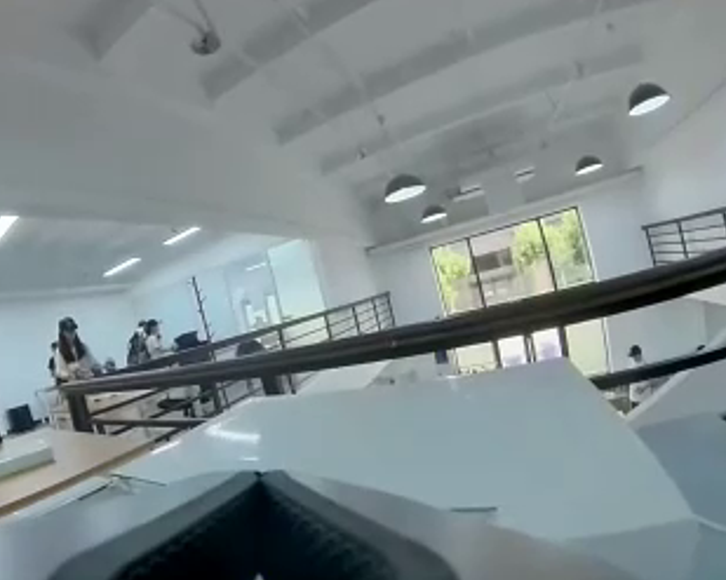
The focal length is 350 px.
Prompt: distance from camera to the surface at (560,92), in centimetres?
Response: 483.6 centimetres

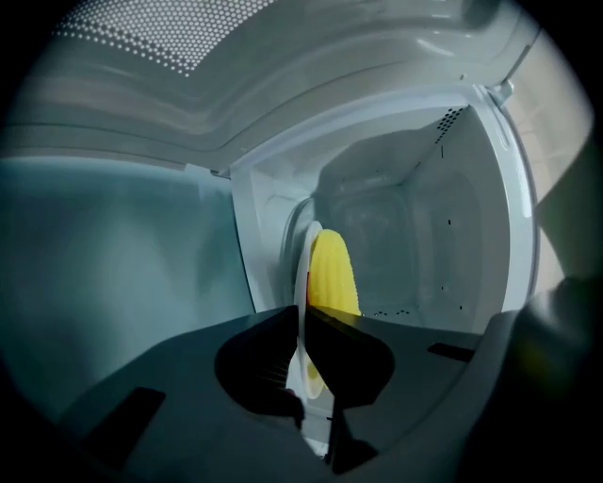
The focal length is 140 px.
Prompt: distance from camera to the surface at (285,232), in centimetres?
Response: 14.2 centimetres

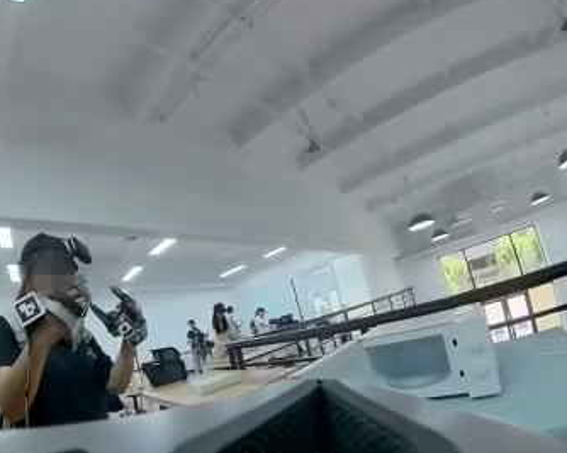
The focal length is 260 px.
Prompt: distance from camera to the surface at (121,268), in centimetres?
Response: 512.6 centimetres

